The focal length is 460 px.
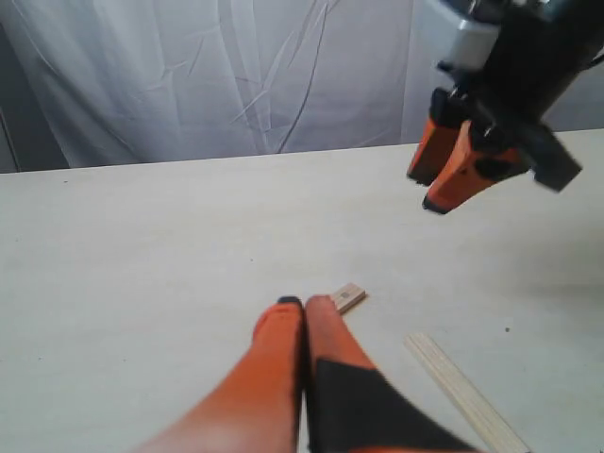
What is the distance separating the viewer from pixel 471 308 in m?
0.414

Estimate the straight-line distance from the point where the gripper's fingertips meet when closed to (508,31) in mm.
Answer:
233

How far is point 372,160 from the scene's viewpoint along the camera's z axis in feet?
2.272

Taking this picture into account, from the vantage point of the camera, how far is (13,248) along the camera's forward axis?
0.490m

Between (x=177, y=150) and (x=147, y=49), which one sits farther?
(x=177, y=150)

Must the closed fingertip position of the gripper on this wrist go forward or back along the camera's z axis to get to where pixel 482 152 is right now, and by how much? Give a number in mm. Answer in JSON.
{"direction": "forward", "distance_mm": 184}

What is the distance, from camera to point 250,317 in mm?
402

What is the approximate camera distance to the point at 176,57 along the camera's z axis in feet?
2.458

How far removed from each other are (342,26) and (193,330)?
56.9cm

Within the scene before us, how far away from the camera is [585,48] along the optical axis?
254 mm

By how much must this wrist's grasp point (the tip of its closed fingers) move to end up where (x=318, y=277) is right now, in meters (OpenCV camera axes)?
(0.016, 0.038, 0.330)

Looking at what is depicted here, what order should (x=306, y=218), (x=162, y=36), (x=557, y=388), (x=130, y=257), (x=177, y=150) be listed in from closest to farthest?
(x=557, y=388), (x=130, y=257), (x=306, y=218), (x=162, y=36), (x=177, y=150)

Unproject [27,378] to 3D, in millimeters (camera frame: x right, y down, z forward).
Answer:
(-201, 128, 346)

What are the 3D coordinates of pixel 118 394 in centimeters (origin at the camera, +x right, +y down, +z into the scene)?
(-13.0, 13.4, 33.4)

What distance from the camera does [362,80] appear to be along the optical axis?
0.818m

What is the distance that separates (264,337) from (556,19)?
253 millimetres

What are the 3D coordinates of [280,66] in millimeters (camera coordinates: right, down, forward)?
(-33, -233, 780)

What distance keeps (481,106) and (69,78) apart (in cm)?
73.9

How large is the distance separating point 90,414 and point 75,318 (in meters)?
0.105

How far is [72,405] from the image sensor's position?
1.071 ft

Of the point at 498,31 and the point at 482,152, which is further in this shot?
the point at 482,152

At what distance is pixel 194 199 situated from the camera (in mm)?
584

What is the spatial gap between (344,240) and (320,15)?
0.420m

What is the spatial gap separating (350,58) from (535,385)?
23.49 inches

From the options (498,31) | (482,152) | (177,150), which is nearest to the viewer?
(498,31)

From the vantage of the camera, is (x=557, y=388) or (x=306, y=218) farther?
(x=306, y=218)

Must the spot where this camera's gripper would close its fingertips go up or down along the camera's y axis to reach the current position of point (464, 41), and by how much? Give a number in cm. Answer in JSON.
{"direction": "up", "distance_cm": 12.6}
